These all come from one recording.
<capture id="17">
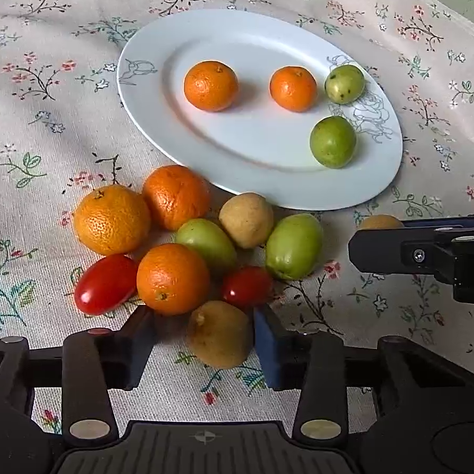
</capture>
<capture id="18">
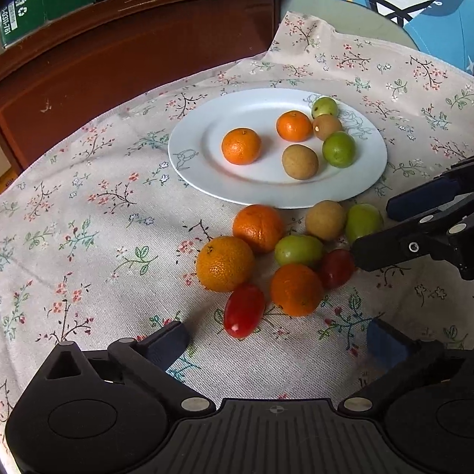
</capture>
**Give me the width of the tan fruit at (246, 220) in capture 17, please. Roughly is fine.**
1 inch.

